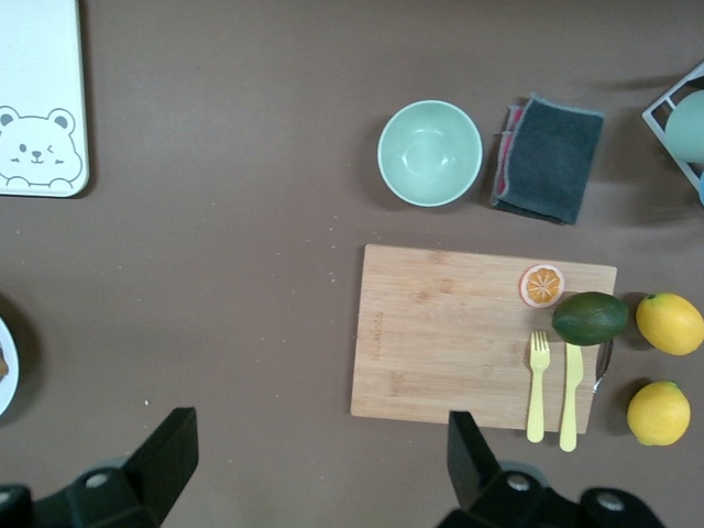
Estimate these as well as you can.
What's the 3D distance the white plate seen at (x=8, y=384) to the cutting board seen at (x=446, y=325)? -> 23in
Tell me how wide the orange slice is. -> 2in
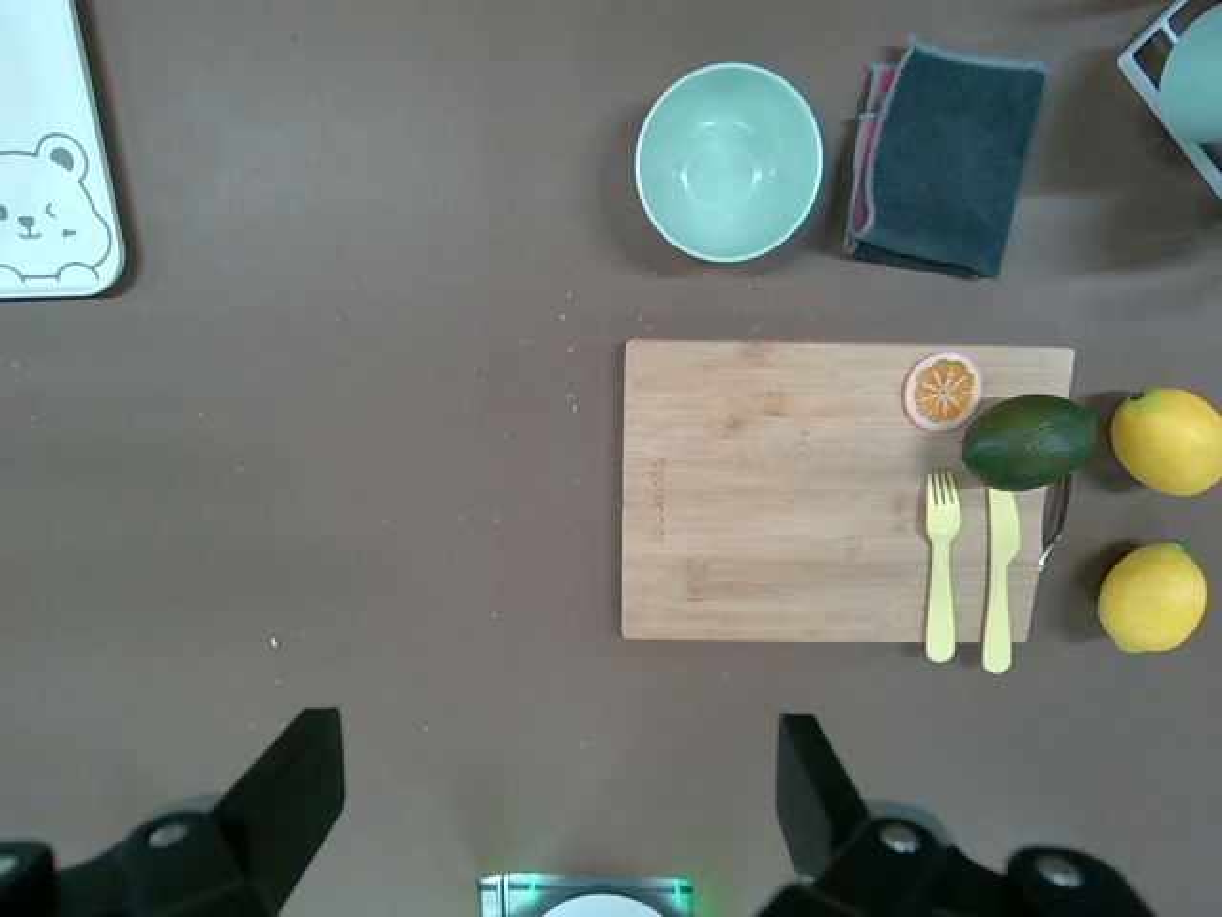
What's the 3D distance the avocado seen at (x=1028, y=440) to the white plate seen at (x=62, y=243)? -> 28in
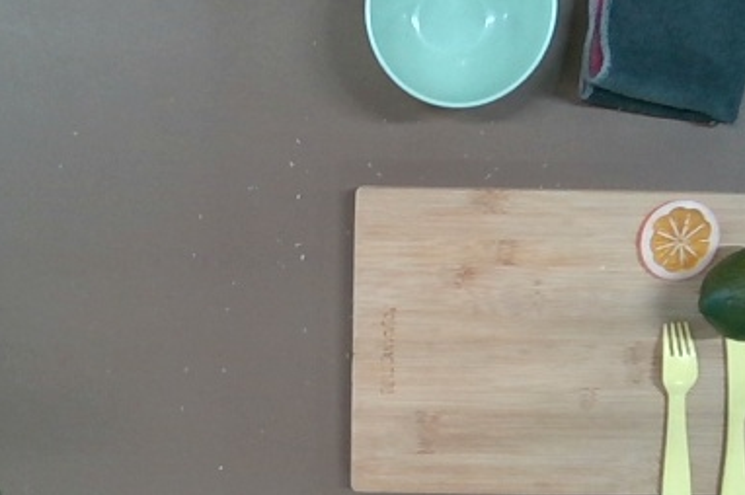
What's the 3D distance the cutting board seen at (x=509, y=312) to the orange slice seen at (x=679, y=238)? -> 5in
